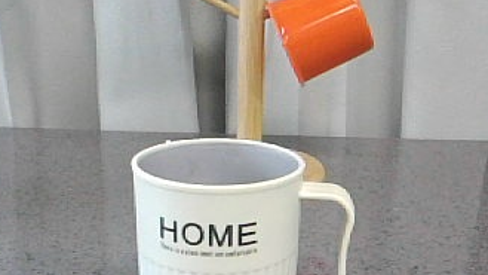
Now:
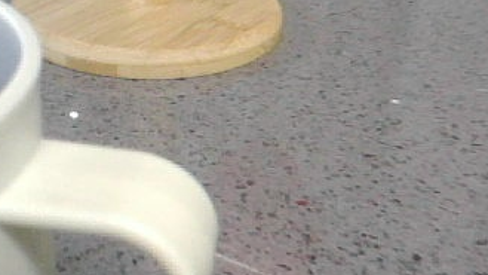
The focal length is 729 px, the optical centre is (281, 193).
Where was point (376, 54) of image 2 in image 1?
[381, 188]
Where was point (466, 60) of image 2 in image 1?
[433, 189]
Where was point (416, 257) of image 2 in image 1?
[416, 268]
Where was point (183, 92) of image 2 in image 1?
hidden
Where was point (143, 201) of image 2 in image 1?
[336, 193]
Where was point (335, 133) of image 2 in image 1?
[366, 223]
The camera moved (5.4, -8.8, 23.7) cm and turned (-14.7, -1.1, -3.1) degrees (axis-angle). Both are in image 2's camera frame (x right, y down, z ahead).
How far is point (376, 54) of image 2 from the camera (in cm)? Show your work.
In image 1: (381, 188)
Lens distortion: small
With the camera's turn undone = (381, 188) rotated by (14.7, 1.1, 3.1) degrees = (404, 2)
Shift in y = 2 - 54 = -52 px
Pixels from centre = 2 - 193 = -191 px
Depth = (focal length * move down - pixels from centre * move ahead) / shift = (729 * (-8.8) - (-191) * 23.7) / (-52) = (-6415.2 - (-4526.7)) / (-52) = -1888.5 / (-52) = 36.3 cm
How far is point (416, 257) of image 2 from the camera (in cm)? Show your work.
In image 1: (416, 268)
Lens distortion: small
With the camera's turn undone = (416, 268) rotated by (14.7, 1.1, 3.1) degrees = (432, 88)
Shift in y = 88 - 257 = -169 px
Pixels from centre = 88 - 193 = -105 px
Depth = (focal length * move down - pixels from centre * move ahead) / shift = (729 * (-8.8) - (-105) * 23.7) / (-169) = (-6415.2 - (-2488.5)) / (-169) = -3926.7 / (-169) = 23.2 cm
